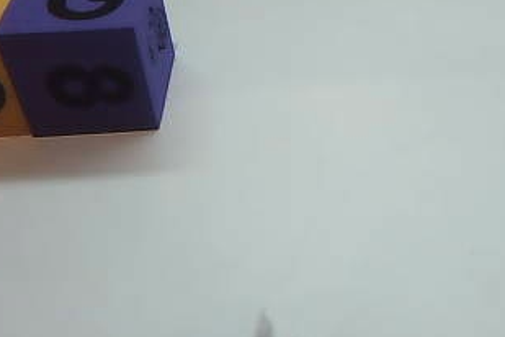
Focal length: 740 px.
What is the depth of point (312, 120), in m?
0.305
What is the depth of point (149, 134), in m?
0.299
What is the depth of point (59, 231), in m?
0.260
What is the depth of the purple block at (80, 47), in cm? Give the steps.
Real span ≈ 6.8 cm
Opposite edges: (1, 52), (171, 42)
Span in the image = √((171 - 1)² + (52 - 42)²) = 170 px
Depth = focal length · real span / span in the image = 740 · 6.8 / 170 = 29.6 cm
